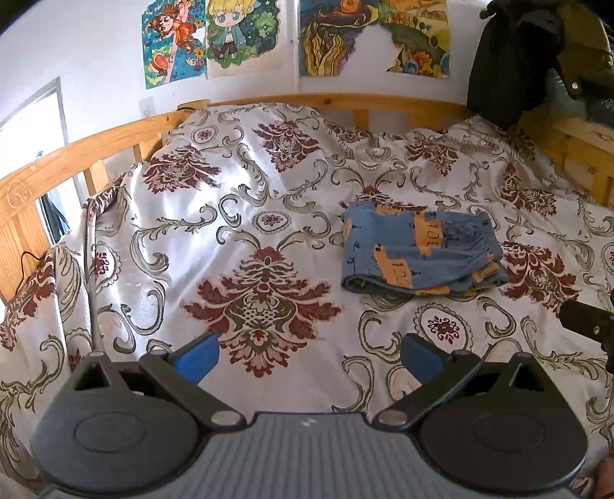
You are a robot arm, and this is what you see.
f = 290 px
**Question:** Find the pants and give the pixel.
**Answer:** (420, 251)

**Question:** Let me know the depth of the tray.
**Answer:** I don't see any tray in this image.

